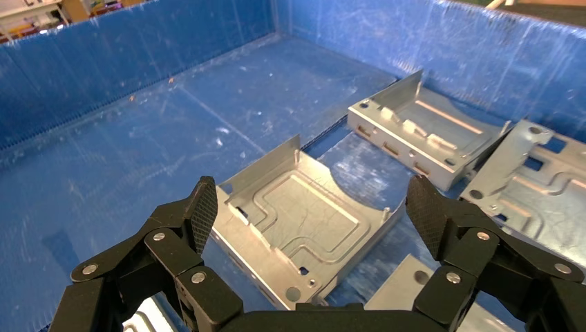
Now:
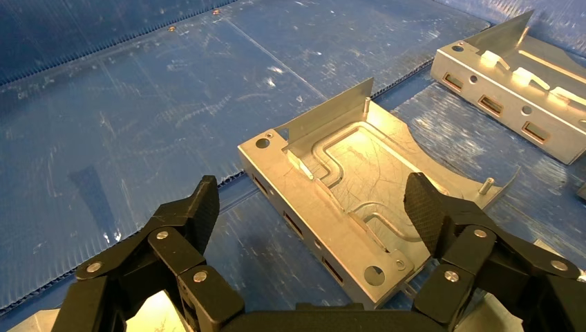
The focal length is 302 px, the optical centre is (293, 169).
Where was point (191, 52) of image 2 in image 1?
[150, 119]
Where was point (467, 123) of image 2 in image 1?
[376, 164]
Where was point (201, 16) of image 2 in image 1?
[158, 84]
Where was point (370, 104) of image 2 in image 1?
[299, 154]
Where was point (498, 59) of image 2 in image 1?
[392, 113]
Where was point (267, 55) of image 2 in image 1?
[216, 117]
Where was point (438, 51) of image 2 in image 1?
[349, 108]
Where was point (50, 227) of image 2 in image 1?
[25, 289]
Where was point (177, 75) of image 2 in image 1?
[138, 141]
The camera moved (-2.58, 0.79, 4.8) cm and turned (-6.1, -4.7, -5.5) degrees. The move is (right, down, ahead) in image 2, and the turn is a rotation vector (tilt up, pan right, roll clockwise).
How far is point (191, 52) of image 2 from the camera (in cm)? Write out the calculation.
Match in image 1: (150, 119)
Lens distortion: small
Corrected for the turn = (150, 119) rotated by (6.1, 4.7, 5.5) degrees = (183, 75)
Parallax in y = 75 - 52 = 23 px
Pixels from centre = 75 - 169 = -94 px
Depth = (focal length × move down - pixels from centre × move ahead) / parallax = (302 × 0.79 - (-94) × 4.8) / 23 = (238.58 - (-451.2)) / 23 = 689.78 / 23 = 30.0 cm
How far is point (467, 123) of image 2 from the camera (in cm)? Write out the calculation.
Match in image 1: (376, 164)
Lens distortion: small
Corrected for the turn = (376, 164) rotated by (6.1, 4.7, 5.5) degrees = (406, 141)
Parallax in x = 406 - 467 = -61 px
Pixels from centre = 406 - 293 = 113 px
Depth = (focal length × move right - pixels from centre × move ahead) / parallax = (302 × (-2.58) - 113 × 4.8) / (-61) = (-779.16 - 542.4) / (-61) = -1321.56 / (-61) = 21.7 cm
